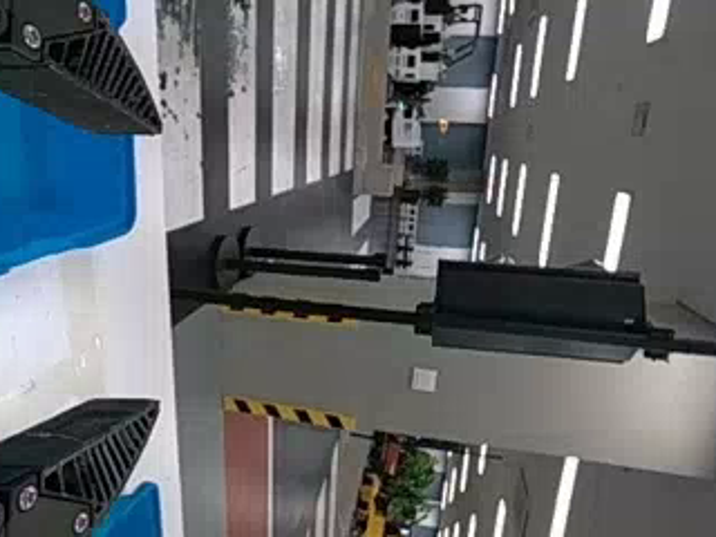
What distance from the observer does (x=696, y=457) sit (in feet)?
8.11

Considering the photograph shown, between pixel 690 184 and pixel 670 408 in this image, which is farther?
pixel 690 184

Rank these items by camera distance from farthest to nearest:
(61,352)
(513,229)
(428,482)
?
(428,482)
(513,229)
(61,352)

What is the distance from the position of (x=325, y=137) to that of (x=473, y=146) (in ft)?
24.87

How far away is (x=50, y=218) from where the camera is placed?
0.43 meters

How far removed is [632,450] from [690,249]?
1335 mm

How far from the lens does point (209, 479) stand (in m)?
2.81

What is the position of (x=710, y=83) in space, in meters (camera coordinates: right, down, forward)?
(2.122, -1.117, 3.003)

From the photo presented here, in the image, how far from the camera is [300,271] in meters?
2.60

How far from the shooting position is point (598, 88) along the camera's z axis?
5005 mm

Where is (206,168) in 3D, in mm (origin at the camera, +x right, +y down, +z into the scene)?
(-763, -502, 2399)

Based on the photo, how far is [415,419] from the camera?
105.67 inches

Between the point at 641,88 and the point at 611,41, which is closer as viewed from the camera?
the point at 641,88

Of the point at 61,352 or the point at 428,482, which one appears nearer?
the point at 61,352

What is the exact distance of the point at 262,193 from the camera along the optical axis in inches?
127.58

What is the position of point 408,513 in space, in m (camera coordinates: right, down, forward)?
(1.023, 5.058, 10.015)

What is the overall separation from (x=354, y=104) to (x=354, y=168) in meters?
0.97

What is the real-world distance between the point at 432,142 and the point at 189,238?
10.20 meters

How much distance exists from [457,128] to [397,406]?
32.749 ft

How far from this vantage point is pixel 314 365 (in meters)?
2.71

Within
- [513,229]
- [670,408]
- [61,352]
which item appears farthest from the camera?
[513,229]

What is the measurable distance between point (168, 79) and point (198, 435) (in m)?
1.82

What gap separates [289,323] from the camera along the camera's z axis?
2680 mm
